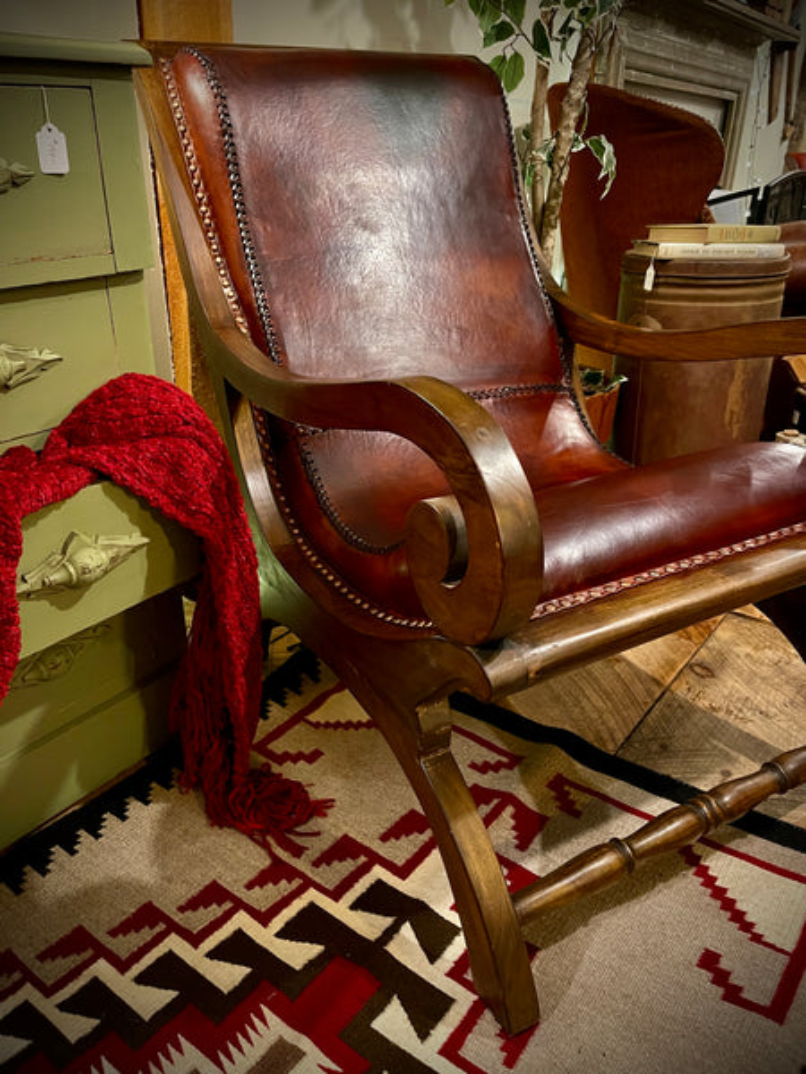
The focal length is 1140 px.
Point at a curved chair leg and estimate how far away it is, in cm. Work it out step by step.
Position in the image: (463, 860)
Endpoints: (398, 702), (527, 1028)
Span in the image = sqrt((527 - 398)^2 + (1028 - 702)^2) = 351 px
Real span ≈ 41.4 cm
Depth = focal length * real span / span in the image = 1140 * 41.4 / 351 = 134.5 cm
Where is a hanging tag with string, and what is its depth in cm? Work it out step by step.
Position in the image: (51, 144)
Endpoints: (42, 86), (56, 174)
Span in the image = sqrt((56 - 42)^2 + (174 - 86)^2) = 89 px
Real span ≈ 11.1 cm
Depth = focal length * real span / span in the image = 1140 * 11.1 / 89 = 142.2 cm
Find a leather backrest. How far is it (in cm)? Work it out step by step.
Position in the image: (368, 212)
Endpoints: (199, 47), (557, 380)
Span in the image = sqrt((557 - 199)^2 + (380 - 47)^2) = 489 px
Real span ≈ 72.5 cm
Depth = focal length * real span / span in the image = 1140 * 72.5 / 489 = 169.0 cm
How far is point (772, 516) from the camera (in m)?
1.419
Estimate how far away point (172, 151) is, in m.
1.548
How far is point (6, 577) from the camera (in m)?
1.307
